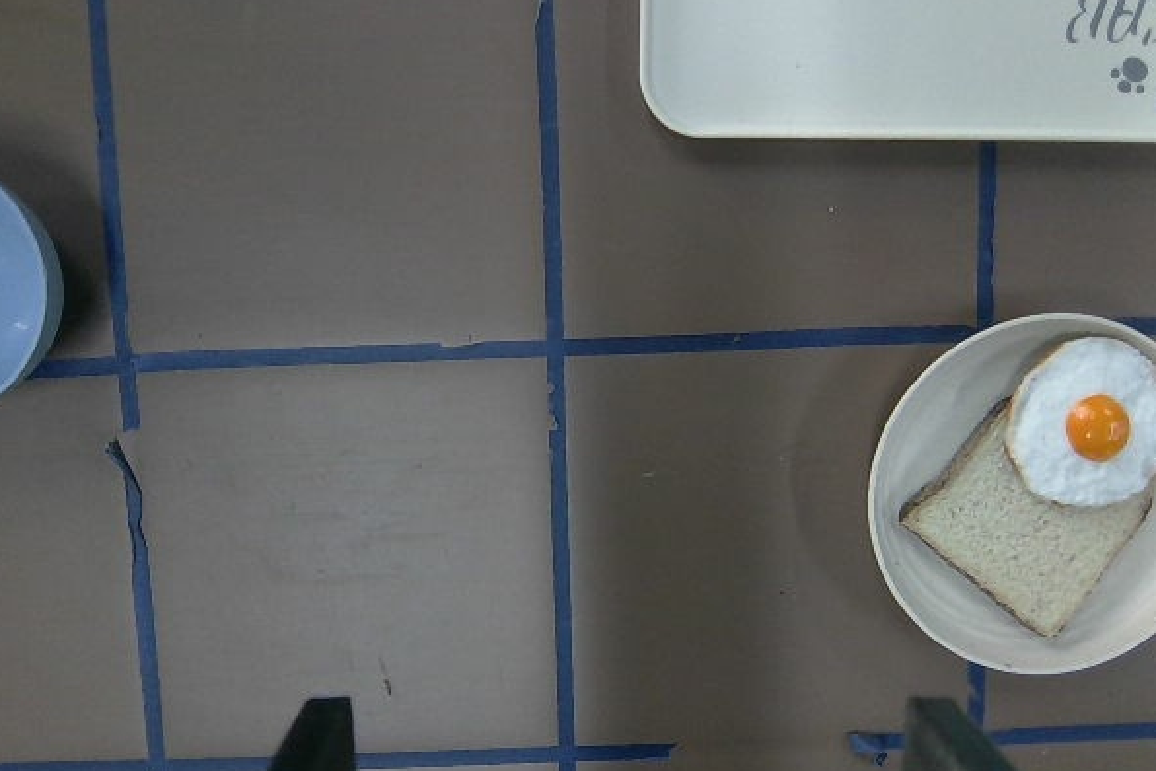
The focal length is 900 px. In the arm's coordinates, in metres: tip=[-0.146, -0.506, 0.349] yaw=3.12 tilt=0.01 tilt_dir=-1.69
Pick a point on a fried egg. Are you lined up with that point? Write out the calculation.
Fried egg: at (1088, 411)
Going straight down, the gripper lands at: (574, 437)
Error right in the picture ~ 0.273 m
Error up in the picture ~ 0.016 m
Picture right, in the arm's axes = (cos(yaw), sin(yaw)) = (cos(3.12), sin(3.12)) = (-1.000, 0.022)
Picture up, in the arm's axes = (-sin(yaw), cos(yaw)) = (-0.022, -1.000)
Move = error right * picture right + error up * picture up = 0.273 * (-1.000, 0.022) + 0.016 * (-0.022, -1.000) = (-0.273, -0.010) m
Target = tip + move = (-0.146, -0.506) + (-0.273, -0.010) = (-0.419, -0.516) m
Distance to move = sqrt((-0.273)**2 + (-0.010)**2) = 0.273 m
Lined up (within 0.02 m)? 0.273 >= 0.02, so no
